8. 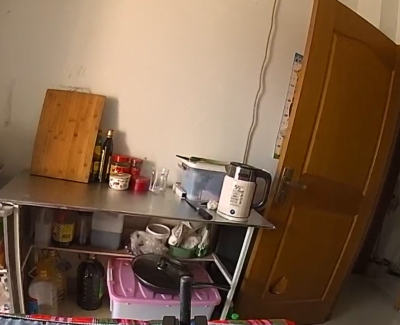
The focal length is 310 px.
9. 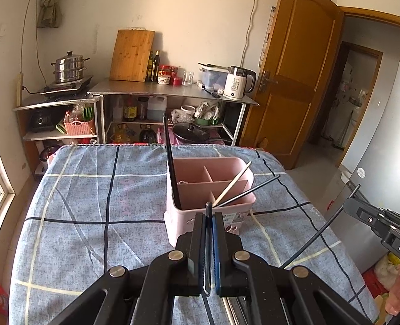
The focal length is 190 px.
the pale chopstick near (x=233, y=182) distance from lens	0.32 metres
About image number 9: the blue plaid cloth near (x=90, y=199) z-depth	0.38 metres
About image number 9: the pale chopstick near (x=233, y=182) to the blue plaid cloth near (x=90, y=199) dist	0.32 metres
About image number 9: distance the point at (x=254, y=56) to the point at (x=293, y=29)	0.50 metres
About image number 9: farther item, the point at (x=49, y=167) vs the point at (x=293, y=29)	the point at (x=293, y=29)
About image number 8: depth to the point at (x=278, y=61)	1.72 metres
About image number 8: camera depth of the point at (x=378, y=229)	2.97 metres
